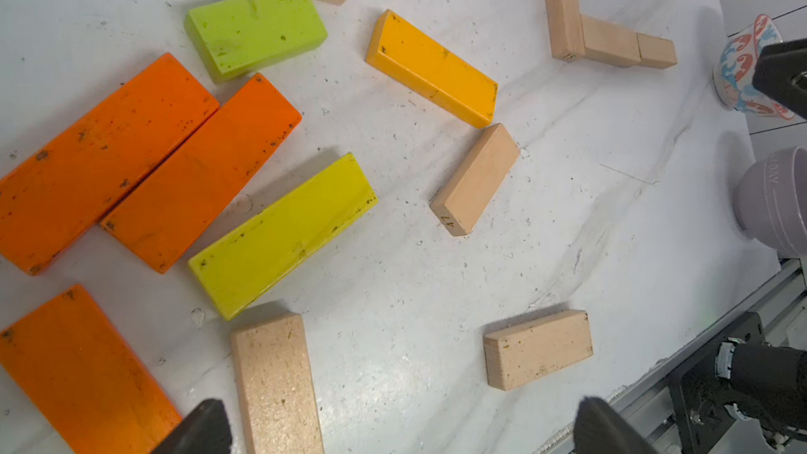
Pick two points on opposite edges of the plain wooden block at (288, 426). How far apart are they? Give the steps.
True size ≈ 3.2 cm
Opposite edges: (244, 434), (319, 422)
Apparent size = √((319 - 244)² + (434 - 422)²) = 76 px
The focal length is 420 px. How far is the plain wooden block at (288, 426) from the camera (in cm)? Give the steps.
Distance from the camera = focal length · true size / apparent size = 420 · 3.2 / 76 = 17.7 cm
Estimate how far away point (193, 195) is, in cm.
17.2
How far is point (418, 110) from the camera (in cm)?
26.0
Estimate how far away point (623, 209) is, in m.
0.370
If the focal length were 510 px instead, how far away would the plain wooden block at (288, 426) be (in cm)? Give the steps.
Distance from the camera = focal length · true size / apparent size = 510 · 3.2 / 76 = 21.5 cm
